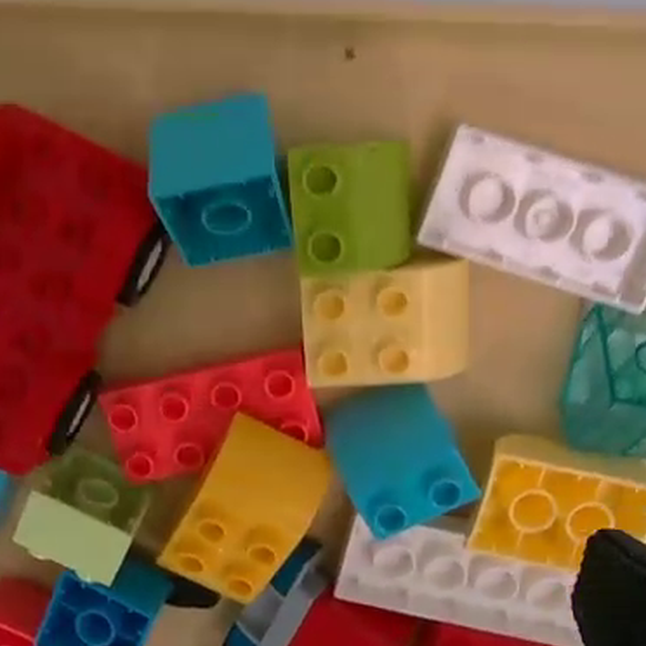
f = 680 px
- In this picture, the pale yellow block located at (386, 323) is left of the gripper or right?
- right
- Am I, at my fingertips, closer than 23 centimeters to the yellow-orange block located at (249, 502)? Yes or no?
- yes
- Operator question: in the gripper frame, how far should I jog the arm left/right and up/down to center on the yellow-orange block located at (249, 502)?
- left: 0.2 inches; down: 2.2 inches
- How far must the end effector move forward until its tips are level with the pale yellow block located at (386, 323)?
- 3.7 inches
